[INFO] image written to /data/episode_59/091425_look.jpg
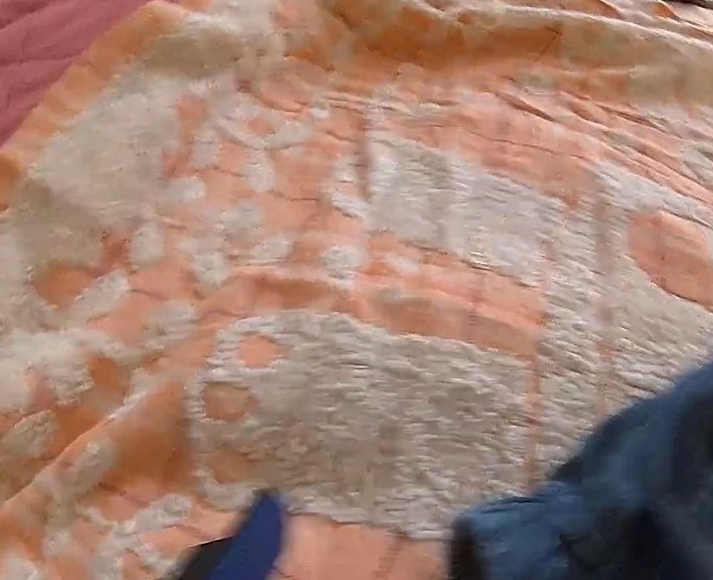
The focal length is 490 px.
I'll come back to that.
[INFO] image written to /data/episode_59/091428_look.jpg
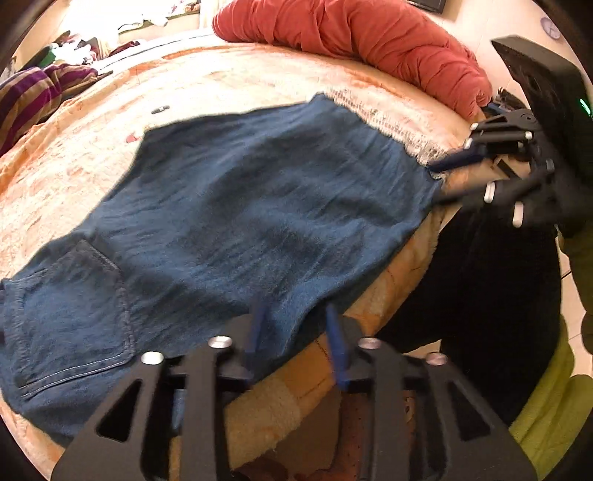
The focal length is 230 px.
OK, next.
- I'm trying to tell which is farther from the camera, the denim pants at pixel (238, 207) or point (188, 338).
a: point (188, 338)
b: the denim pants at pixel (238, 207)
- b
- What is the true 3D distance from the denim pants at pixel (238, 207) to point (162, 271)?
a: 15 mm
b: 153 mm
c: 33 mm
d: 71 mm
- d
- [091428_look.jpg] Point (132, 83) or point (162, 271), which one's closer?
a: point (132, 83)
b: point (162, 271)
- b
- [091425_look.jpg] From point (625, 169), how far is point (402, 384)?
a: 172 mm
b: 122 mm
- a
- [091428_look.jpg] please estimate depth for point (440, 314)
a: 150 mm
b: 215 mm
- b
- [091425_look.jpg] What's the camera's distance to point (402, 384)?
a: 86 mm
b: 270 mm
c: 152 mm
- c
